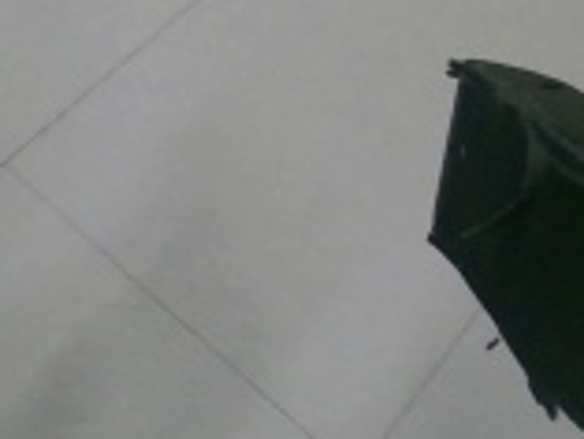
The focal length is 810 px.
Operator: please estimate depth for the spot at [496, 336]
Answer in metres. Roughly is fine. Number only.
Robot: 0.17
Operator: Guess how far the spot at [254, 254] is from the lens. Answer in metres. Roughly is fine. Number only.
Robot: 0.17
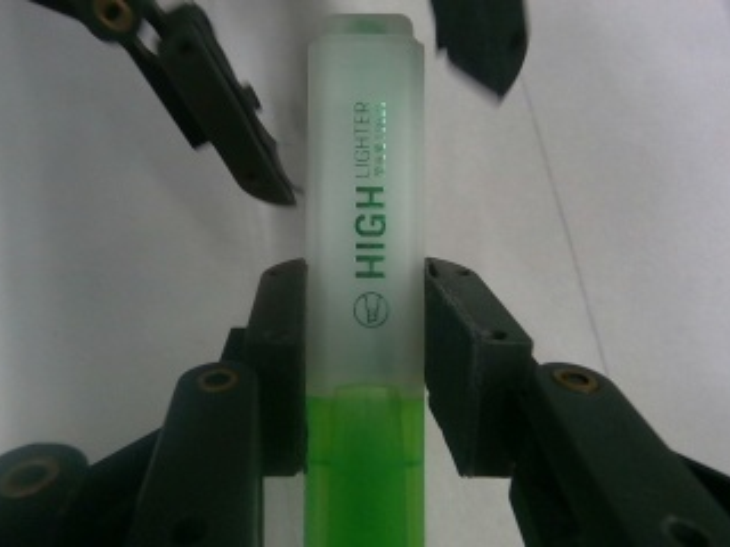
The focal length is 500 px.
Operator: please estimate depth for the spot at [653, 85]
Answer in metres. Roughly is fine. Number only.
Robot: 0.16
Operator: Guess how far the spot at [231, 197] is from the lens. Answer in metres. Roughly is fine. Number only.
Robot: 0.14
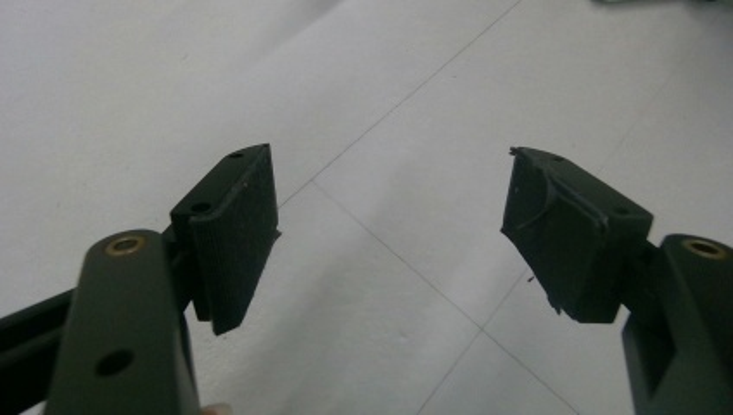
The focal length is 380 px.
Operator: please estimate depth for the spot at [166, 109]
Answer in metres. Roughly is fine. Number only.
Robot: 0.18
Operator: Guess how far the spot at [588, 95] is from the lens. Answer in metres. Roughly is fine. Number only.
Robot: 0.19
